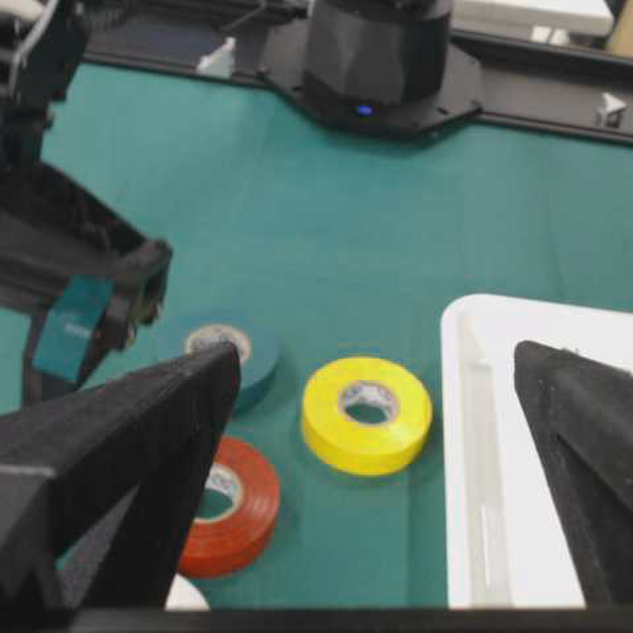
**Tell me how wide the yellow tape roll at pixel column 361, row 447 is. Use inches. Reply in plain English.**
The yellow tape roll at pixel column 361, row 447 measures 2.8 in across.

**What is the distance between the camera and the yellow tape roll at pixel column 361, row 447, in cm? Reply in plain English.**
The yellow tape roll at pixel column 361, row 447 has a depth from the camera of 45.3 cm.

